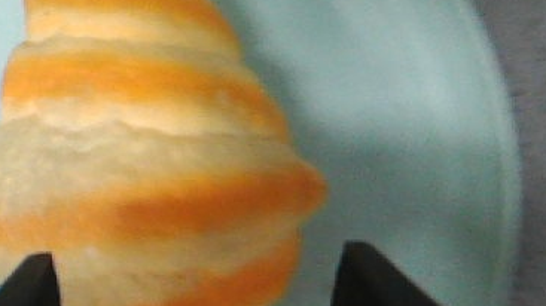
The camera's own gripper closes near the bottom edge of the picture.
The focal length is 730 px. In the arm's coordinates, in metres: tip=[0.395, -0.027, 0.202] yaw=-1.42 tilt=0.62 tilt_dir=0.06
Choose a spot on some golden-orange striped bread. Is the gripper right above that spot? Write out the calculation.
Golden-orange striped bread: at (140, 161)
Spot straight below the gripper: (194, 302)
Error right in the picture ≈ -0.012 m
Error up in the picture ≈ 0.030 m
Picture right, in the arm's axes = (cos(yaw), sin(yaw)) = (cos(-1.42), sin(-1.42)) = (0.150, -0.989)
Picture up, in the arm's axes = (-sin(yaw), cos(yaw)) = (0.989, 0.150)
Move = error right × picture right + error up × picture up = -0.012 × (0.150, -0.989) + 0.030 × (0.989, 0.150) = (0.028, 0.016) m
New position = tip + move = (0.395, -0.027) + (0.028, 0.016) = (0.423, -0.011) m
Distance to move = √(0.028² + 0.016²) = 0.032 m
Lined up (within 0.02 m)? 0.032 ≥ 0.02, so no
